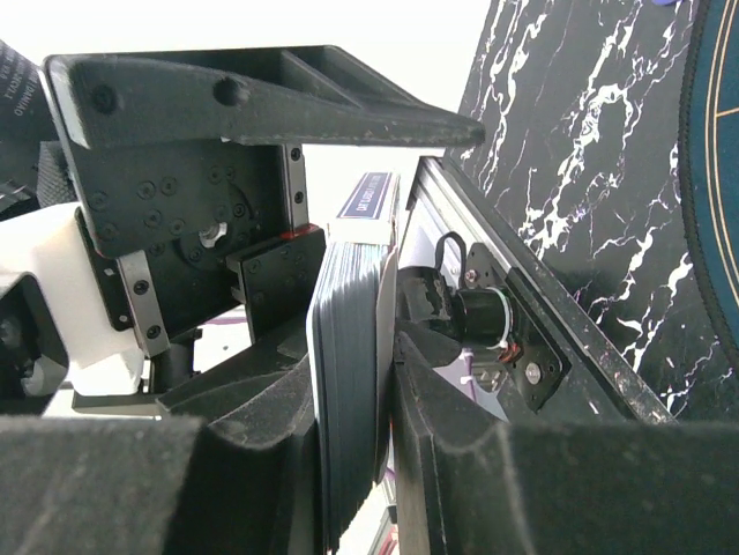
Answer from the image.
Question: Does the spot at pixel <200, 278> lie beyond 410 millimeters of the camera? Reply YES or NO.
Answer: NO.

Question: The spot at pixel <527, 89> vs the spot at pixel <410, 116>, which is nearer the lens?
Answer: The spot at pixel <410, 116>.

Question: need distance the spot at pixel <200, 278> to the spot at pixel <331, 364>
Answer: 120 millimeters.

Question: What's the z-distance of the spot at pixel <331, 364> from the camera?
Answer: 82 millimeters.

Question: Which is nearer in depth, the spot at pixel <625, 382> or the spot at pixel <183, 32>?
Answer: The spot at pixel <625, 382>.

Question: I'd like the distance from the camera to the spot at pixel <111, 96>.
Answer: 121 millimeters.

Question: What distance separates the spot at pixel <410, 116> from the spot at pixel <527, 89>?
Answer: 367 millimeters.

